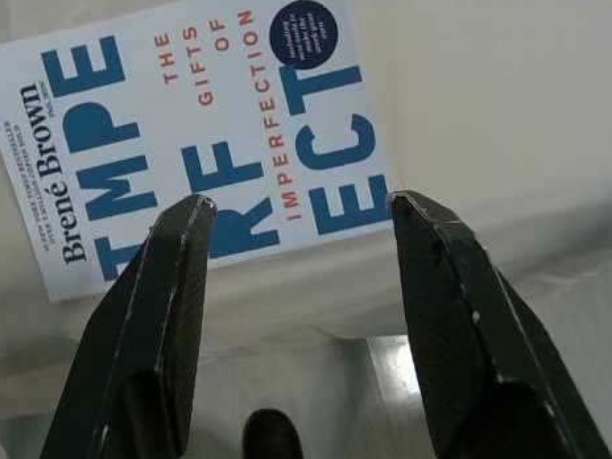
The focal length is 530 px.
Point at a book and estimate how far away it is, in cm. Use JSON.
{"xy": [226, 95], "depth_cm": 29.1}
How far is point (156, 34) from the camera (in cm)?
29.0
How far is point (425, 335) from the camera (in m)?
0.09
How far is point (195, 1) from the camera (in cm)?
28.8
